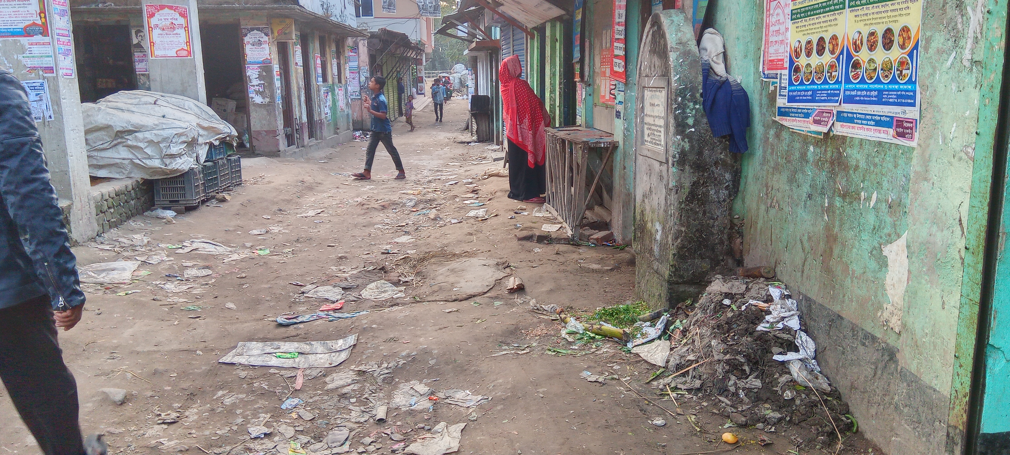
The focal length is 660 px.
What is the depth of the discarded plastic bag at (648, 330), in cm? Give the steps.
Endpoints: (627, 343), (666, 322)
True span: about 26.6 cm
Apparent span = sqrt((666 - 627)^2 + (343 - 322)^2) = 44 px
Distance = focal length * true span / apparent span = 660 * 26.6 / 44 = 399.0 cm
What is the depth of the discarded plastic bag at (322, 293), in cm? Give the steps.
Endpoints: (308, 291), (341, 297)
True span: about 28.6 cm
Apparent span = sqrt((341 - 308)^2 + (297 - 291)^2) = 34 px
Distance = focal length * true span / apparent span = 660 * 28.6 / 34 = 555.2 cm
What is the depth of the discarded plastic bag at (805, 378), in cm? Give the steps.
Endpoints: (786, 362), (830, 391)
True span: about 24.5 cm
Apparent span = sqrt((830 - 786)^2 + (391 - 362)^2) = 53 px
Distance = focal length * true span / apparent span = 660 * 24.5 / 53 = 305.1 cm
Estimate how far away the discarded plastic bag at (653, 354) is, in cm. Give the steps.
Endpoints: (631, 351), (670, 351)
True span: about 22.0 cm
Apparent span = 670 - 631 = 39 px
Distance = focal length * true span / apparent span = 660 * 22.0 / 39 = 372.3 cm
